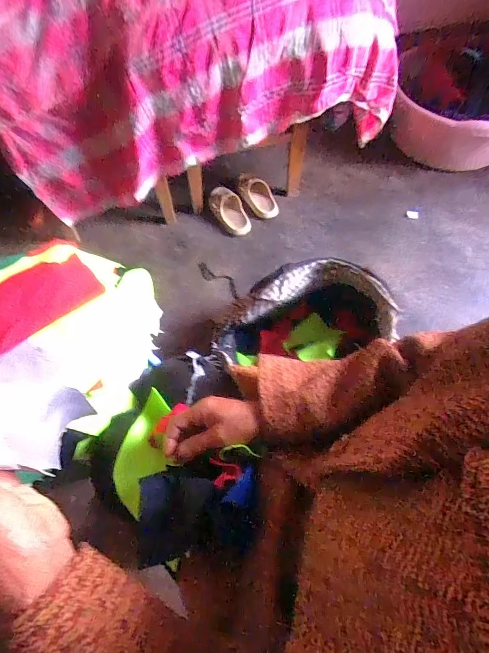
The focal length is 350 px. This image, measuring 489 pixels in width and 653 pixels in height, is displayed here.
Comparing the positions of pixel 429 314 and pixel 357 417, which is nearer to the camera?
pixel 357 417

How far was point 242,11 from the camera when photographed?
0.699 m

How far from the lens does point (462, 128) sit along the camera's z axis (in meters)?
1.127

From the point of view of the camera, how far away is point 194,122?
835 mm

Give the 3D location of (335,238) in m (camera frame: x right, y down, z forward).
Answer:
(0.293, -0.287, 1.158)

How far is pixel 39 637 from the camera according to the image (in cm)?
18.1

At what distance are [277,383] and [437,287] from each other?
86.1 cm

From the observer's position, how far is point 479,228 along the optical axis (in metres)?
1.176

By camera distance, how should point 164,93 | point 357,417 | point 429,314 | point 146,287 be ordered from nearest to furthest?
1. point 357,417
2. point 146,287
3. point 164,93
4. point 429,314

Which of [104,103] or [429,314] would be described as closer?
[104,103]

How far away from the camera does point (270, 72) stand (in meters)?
0.753

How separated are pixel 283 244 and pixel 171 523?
93.9 cm

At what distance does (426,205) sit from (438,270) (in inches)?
10.22

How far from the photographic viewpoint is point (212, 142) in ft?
2.885

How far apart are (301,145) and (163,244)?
522 mm

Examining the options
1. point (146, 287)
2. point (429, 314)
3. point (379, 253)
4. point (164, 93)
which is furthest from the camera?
point (379, 253)

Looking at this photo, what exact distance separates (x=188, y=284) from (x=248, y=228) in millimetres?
281

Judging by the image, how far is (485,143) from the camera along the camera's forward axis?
1.195 meters

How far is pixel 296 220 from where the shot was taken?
1.181m

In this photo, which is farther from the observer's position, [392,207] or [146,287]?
[392,207]

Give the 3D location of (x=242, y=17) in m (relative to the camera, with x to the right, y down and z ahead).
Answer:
(-0.007, -0.611, 0.704)

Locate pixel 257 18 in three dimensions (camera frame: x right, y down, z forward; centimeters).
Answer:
(2.3, -61.5, 71.3)

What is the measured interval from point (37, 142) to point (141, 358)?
2.318 feet
